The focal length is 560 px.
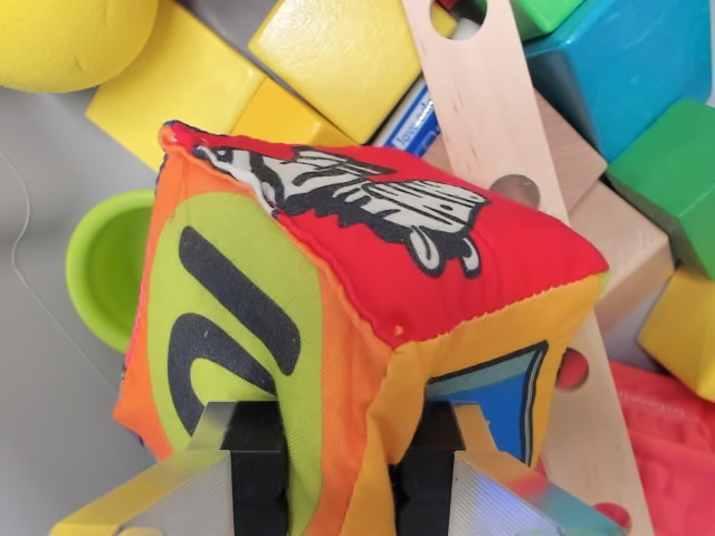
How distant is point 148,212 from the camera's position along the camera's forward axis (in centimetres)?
17.7

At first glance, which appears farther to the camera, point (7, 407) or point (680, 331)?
point (680, 331)

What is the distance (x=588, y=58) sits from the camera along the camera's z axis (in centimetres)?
14.3

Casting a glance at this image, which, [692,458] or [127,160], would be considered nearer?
[692,458]

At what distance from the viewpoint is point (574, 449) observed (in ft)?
0.54

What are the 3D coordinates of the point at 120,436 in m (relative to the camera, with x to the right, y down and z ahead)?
(-0.085, 0.058, 0.197)

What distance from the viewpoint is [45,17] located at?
13.1 centimetres

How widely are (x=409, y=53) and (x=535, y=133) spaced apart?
47 mm

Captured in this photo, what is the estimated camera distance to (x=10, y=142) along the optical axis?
0.579ft

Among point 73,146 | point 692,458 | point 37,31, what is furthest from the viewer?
point 73,146

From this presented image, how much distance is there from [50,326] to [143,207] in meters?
0.05

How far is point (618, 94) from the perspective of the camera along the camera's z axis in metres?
0.16

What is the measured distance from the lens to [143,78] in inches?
6.79

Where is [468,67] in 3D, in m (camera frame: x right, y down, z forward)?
(0.027, -0.052, 0.146)

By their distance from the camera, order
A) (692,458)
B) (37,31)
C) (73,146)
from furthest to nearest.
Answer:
(73,146) > (692,458) > (37,31)

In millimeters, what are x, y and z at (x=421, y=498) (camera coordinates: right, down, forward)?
(10, 39, 97)

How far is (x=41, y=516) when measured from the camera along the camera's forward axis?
0.593 feet

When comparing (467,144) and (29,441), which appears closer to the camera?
(467,144)

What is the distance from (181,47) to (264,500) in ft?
0.44

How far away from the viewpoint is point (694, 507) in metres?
0.17

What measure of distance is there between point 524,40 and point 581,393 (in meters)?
0.10

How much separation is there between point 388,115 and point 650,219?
0.298 feet

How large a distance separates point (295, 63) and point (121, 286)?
89 millimetres
